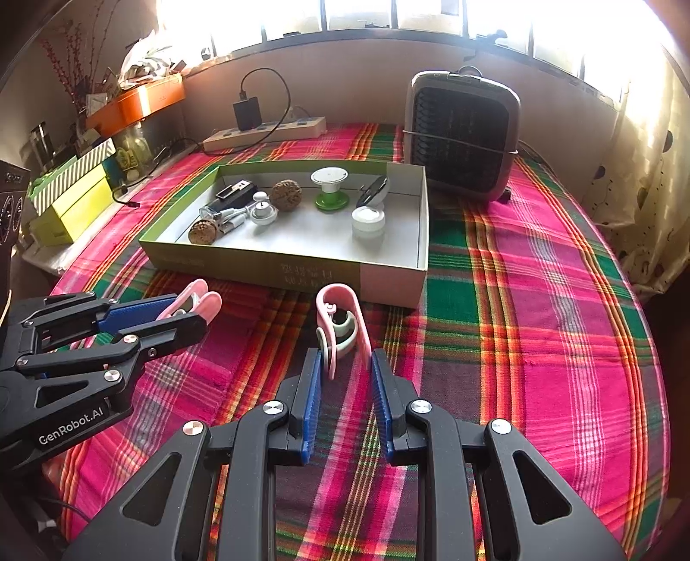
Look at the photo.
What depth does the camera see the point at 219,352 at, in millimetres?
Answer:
It's 153 mm away.
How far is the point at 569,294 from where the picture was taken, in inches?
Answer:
6 in, roughly.
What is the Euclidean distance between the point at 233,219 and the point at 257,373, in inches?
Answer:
I'd say 6 in.
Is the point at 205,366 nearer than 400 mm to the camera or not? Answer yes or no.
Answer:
yes
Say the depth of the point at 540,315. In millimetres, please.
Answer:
Close to 153 mm.
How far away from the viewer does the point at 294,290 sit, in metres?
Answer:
About 0.18 m from the camera.
